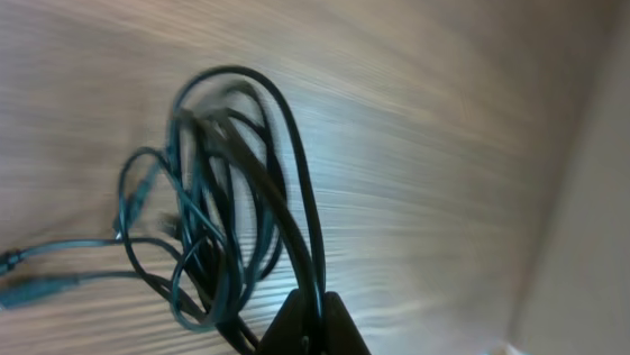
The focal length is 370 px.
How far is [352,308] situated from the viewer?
0.401 metres

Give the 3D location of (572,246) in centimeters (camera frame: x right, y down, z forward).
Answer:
(52.0, 14.0, 72.5)

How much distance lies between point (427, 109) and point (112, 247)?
318mm

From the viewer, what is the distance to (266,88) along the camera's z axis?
0.871ft

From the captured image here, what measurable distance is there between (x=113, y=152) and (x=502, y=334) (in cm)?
81.2

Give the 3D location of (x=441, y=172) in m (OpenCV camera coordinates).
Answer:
(0.154, -0.006, 0.440)

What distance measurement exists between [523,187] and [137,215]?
599 millimetres

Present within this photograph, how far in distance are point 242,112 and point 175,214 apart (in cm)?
8.4

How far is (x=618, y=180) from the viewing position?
2.218 feet

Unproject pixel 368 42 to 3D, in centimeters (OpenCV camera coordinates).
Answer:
(4.7, -11.7, 31.5)

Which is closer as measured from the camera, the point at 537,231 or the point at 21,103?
the point at 21,103

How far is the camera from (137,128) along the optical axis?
219 millimetres

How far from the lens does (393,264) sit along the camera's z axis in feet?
1.405

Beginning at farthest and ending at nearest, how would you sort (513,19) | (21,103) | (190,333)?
(513,19) → (190,333) → (21,103)

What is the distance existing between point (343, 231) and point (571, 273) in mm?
626

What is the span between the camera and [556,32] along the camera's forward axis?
532 millimetres

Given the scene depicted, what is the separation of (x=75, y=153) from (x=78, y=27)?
0.067 metres

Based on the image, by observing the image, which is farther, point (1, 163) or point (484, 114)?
point (484, 114)

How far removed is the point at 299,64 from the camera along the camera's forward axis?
0.910ft

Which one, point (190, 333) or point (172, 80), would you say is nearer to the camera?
point (172, 80)

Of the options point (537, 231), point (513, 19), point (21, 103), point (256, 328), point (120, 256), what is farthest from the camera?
point (537, 231)

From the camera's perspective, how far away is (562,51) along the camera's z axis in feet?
1.844

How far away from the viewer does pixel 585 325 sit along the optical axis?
702mm
